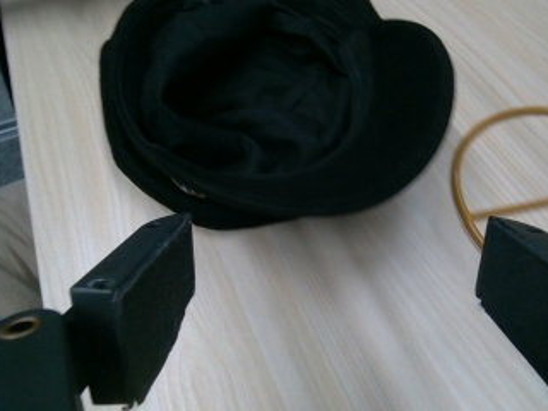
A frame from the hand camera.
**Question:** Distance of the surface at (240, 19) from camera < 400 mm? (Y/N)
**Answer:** Y

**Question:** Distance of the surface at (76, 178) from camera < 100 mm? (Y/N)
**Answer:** N

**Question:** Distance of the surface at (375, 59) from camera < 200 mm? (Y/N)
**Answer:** N

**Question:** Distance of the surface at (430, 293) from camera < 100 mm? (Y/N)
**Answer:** N

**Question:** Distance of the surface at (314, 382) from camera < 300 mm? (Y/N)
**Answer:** Y

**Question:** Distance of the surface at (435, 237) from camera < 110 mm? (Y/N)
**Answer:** N

